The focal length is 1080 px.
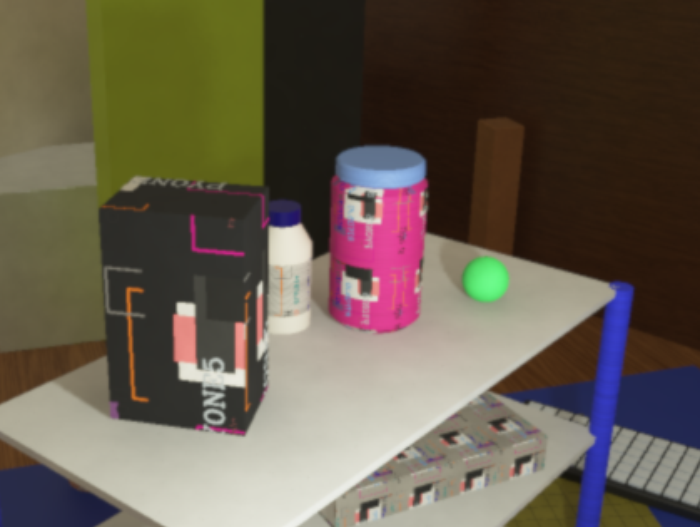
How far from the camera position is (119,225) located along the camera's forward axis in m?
0.690

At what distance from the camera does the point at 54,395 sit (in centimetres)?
77.4

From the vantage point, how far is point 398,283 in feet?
2.861

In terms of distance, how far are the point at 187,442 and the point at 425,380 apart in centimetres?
19.4

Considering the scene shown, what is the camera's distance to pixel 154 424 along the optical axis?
2.439 ft

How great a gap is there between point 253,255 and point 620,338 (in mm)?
433

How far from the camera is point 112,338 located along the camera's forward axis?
72.3cm

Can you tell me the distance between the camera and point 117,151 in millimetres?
2650

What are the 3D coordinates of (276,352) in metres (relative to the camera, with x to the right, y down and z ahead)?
(-0.059, 0.070, 0.853)

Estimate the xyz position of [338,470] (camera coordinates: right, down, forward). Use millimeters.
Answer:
(-8, 134, 703)

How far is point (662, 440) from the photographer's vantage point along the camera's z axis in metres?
1.317

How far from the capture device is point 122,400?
740 mm
